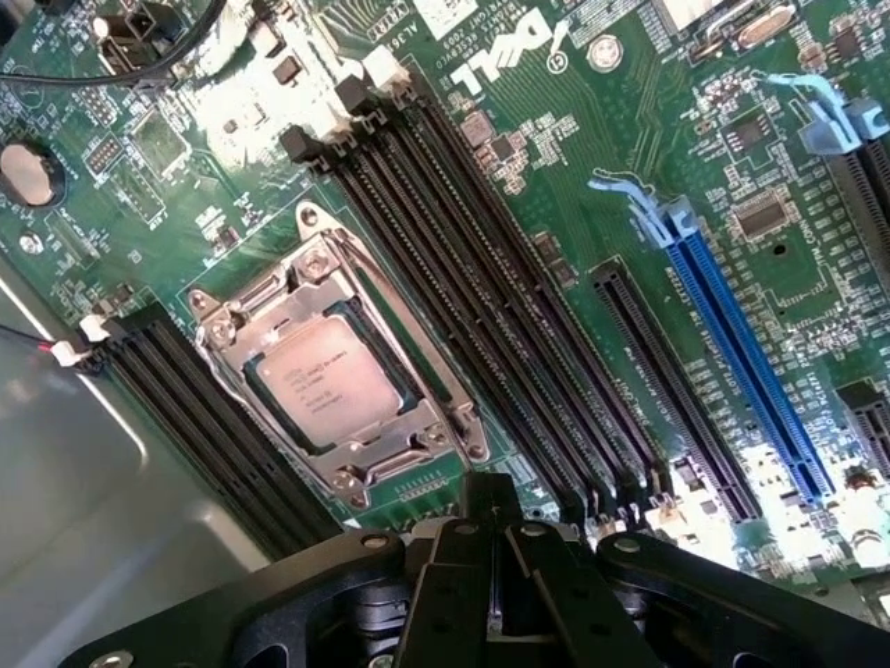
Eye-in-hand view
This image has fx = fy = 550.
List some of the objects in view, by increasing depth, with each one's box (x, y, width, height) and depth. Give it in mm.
- black memory slot: [827, 142, 63, 149], 121 mm
- blue expansion slot: [588, 178, 246, 324], 133 mm
- black cable: [0, 0, 227, 88], 141 mm
- black expansion slot: [837, 380, 53, 102], 143 mm
- black expansion slot: [592, 260, 170, 262], 150 mm
- black expansion slot: [282, 77, 373, 437], 157 mm
- black memory slot: [409, 81, 261, 410], 161 mm
- black memory slot: [332, 166, 253, 360], 170 mm
- green motherboard: [0, 0, 890, 590], 178 mm
- silver CPU: [189, 205, 299, 303], 179 mm
- black expansion slot: [100, 303, 241, 256], 205 mm

